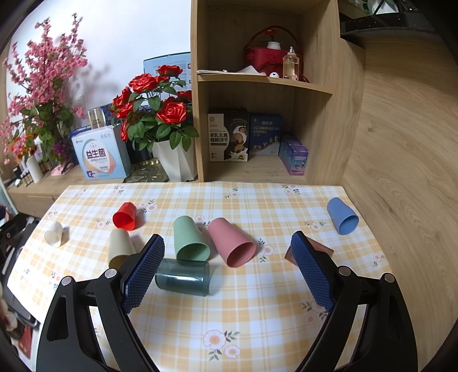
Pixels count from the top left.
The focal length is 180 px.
<question>Need to know the nearer one: the blue cup @ x=344, y=219 or the beige cup @ x=121, y=247.</question>
<answer>the beige cup</answer>
<question>how long is the thing, the red cup @ x=225, y=238
Spell it out.</question>
<answer>twelve centimetres</answer>
<question>Roughly how far is the blue cup @ x=344, y=219 from the beige cup @ x=121, y=247 in the actual scene? Spell it out.</question>
<answer>fifty-three centimetres</answer>
<question>What would you say the width of the red cup @ x=225, y=238 is? Spell it out.</question>
<answer>six centimetres</answer>
